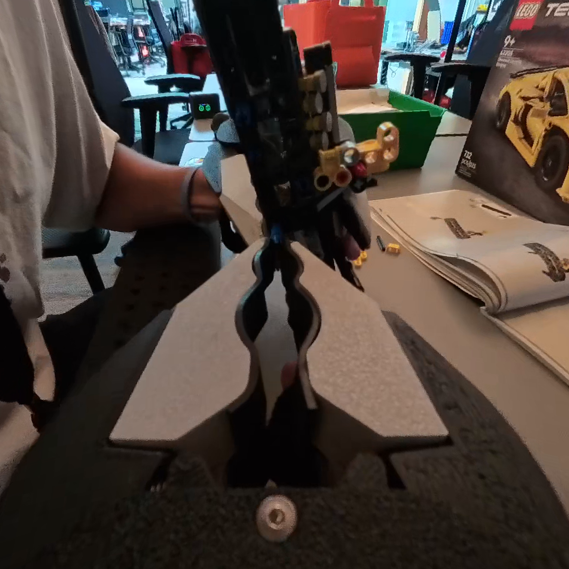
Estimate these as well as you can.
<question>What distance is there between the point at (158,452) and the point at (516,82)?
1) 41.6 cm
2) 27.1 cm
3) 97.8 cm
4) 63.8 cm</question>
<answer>4) 63.8 cm</answer>
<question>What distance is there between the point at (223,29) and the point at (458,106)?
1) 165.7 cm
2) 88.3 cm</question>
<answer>1) 165.7 cm</answer>
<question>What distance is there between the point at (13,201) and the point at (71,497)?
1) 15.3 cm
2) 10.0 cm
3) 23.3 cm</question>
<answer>3) 23.3 cm</answer>
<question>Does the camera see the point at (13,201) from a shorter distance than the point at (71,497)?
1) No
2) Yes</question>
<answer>1) No</answer>
